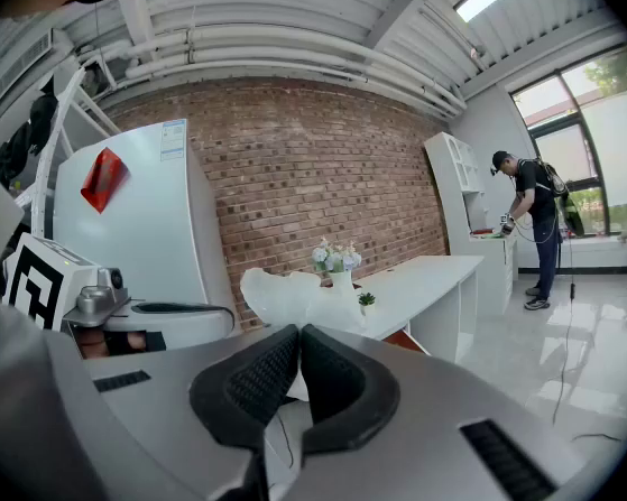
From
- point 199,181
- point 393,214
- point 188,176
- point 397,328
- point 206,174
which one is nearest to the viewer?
point 188,176

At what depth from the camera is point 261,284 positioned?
12.1 centimetres

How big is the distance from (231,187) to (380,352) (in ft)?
3.674

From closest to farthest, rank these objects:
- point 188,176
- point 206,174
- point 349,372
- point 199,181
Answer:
point 349,372, point 188,176, point 199,181, point 206,174

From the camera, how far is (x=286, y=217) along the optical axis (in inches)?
42.26

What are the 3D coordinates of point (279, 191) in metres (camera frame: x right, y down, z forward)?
(-0.219, -0.391, 1.056)

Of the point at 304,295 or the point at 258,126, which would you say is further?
the point at 258,126

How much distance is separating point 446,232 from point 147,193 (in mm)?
2462

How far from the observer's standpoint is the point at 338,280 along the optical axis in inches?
22.60

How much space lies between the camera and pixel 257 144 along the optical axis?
0.996 m

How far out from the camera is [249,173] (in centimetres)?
98.4

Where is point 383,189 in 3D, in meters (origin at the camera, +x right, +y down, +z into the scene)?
(0.609, -0.518, 1.371)

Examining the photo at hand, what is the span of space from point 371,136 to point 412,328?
1760 mm

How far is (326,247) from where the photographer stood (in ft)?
1.830

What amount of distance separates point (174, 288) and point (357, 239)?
1160 mm

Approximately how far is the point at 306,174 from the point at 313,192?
0.139 metres

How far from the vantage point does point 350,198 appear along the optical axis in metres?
1.249

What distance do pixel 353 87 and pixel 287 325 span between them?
218.1cm

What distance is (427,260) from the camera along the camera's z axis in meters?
1.298

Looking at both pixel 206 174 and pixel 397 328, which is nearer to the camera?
pixel 397 328

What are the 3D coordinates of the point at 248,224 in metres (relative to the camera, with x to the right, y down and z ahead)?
(-0.400, -0.158, 0.987)

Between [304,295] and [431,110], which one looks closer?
[304,295]

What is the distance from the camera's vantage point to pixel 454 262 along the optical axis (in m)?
1.061
